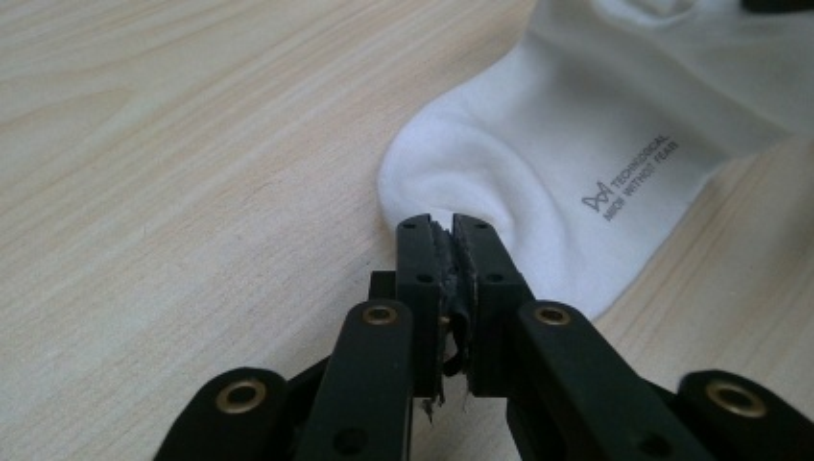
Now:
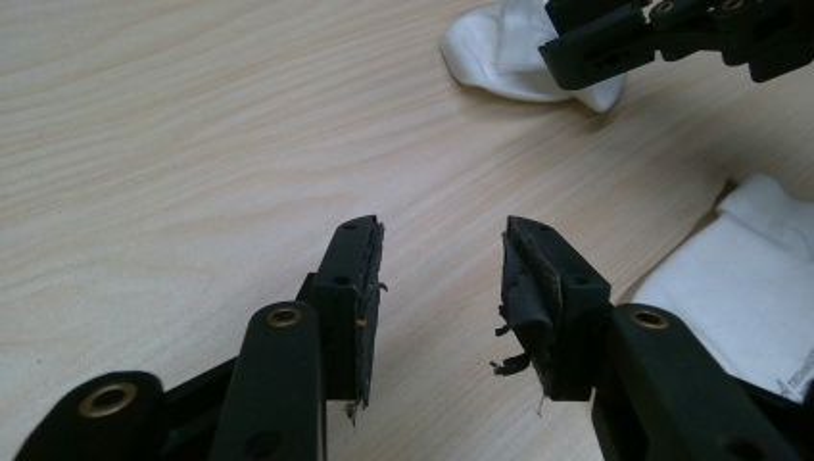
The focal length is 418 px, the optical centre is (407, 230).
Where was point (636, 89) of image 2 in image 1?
out of view
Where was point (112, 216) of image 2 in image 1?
out of view
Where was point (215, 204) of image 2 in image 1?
out of view
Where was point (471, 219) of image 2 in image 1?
[278, 94]
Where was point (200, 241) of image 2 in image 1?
out of view
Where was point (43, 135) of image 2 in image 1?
out of view
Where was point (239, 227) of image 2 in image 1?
out of view
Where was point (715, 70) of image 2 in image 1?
out of view
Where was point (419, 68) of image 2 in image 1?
out of view
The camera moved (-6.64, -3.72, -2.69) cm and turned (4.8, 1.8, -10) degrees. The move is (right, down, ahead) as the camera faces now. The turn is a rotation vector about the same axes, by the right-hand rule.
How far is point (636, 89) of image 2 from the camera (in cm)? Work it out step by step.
In image 1: out of view, so can't triangulate
Estimated depth ≈ 23.9 cm
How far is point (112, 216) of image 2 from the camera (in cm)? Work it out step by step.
In image 1: out of view, so can't triangulate
Estimated depth ≈ 14.2 cm
